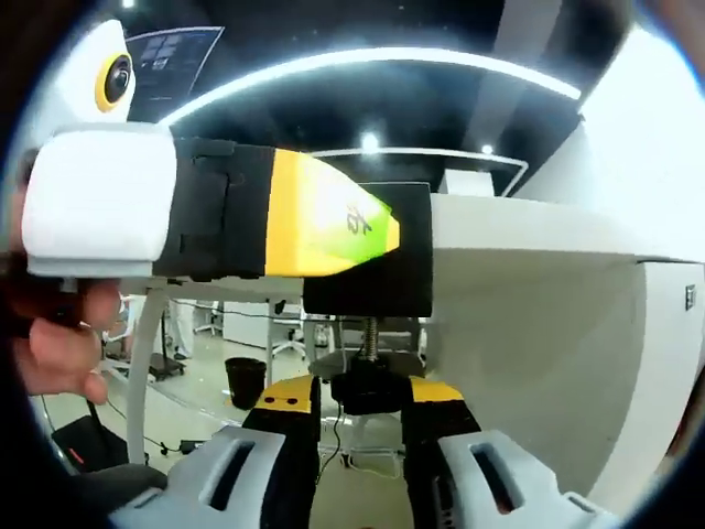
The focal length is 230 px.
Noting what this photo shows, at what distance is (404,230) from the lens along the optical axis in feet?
0.30

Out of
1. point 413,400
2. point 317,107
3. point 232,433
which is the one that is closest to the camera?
point 232,433

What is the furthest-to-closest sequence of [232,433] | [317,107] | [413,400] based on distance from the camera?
[317,107], [413,400], [232,433]

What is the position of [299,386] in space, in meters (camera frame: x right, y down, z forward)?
(-0.028, 0.052, 0.089)

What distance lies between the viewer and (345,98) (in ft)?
7.59

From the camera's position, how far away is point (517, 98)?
1.86 m

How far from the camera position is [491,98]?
79.47 inches

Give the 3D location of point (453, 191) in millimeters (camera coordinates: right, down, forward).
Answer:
(1255, -1046, 2990)

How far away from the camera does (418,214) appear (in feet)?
0.30

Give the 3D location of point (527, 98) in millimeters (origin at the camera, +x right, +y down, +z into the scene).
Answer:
(2052, -2103, 1797)

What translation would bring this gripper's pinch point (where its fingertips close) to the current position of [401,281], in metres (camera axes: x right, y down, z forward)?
(0.003, -0.049, -0.038)

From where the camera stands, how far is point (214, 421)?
784 mm

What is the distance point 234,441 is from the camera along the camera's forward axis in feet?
0.15

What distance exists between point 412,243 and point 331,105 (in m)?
3.11

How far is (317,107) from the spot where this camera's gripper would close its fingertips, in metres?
3.16

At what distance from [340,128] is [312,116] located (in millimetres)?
451

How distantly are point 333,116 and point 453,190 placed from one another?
6.339ft

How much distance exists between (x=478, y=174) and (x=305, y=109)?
8.537 ft

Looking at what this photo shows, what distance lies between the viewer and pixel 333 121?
106.24 inches

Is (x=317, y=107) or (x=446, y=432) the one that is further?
(x=317, y=107)

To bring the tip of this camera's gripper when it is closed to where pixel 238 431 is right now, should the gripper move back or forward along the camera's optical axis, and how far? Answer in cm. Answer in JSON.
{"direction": "back", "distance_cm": 7.7}

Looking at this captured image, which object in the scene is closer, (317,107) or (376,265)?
(376,265)

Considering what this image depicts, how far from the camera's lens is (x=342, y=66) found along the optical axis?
1.84 meters

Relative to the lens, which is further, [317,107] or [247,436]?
[317,107]
